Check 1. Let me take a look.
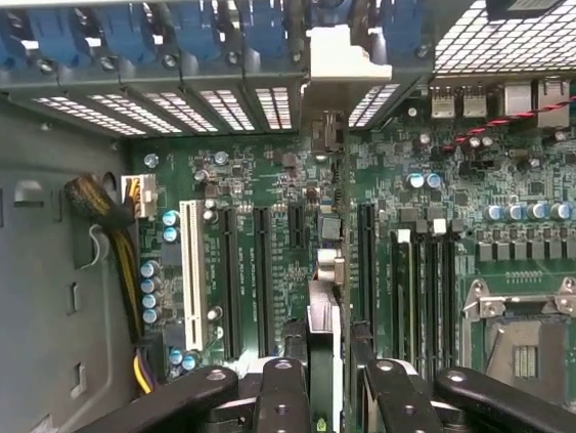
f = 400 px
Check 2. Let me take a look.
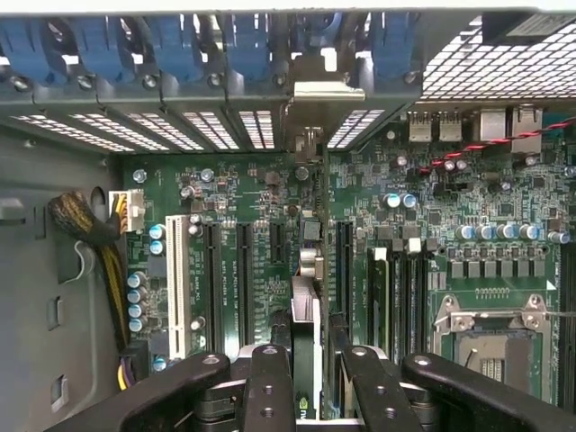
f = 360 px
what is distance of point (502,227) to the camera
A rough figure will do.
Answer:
about 22 cm
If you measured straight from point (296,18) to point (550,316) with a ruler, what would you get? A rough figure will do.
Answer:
about 24 cm
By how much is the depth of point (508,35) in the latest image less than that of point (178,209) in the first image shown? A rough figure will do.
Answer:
15 cm
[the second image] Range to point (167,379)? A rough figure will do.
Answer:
about 9 cm
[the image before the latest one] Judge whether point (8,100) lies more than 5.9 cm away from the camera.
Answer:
yes
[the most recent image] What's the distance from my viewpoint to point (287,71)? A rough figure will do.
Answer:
about 11 cm
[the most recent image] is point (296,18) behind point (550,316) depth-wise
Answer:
no
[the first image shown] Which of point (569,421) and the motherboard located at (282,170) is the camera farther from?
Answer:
the motherboard located at (282,170)
